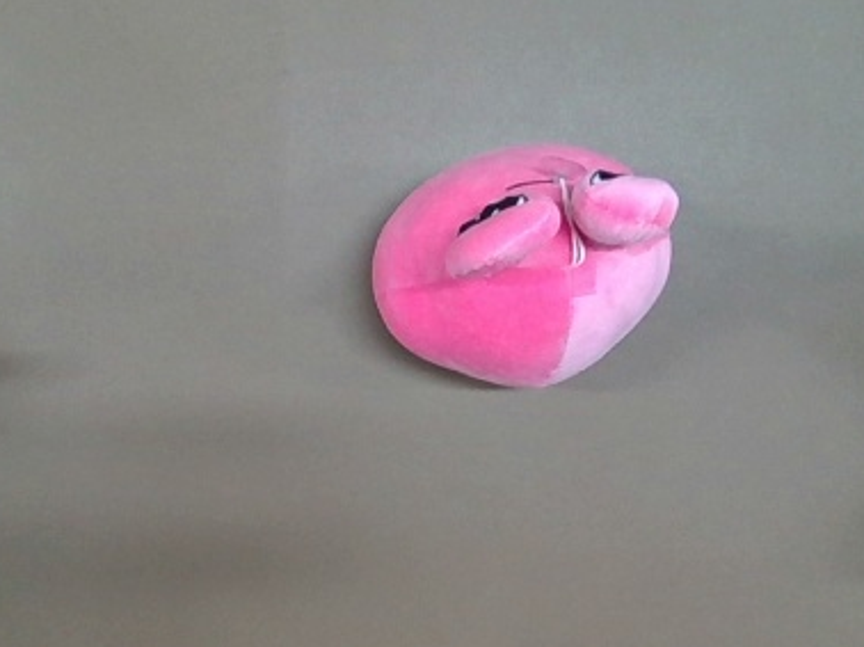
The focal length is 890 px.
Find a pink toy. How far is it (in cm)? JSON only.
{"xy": [526, 257], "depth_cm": 47.8}
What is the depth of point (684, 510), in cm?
67.2
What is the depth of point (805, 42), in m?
0.602
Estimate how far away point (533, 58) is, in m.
0.606
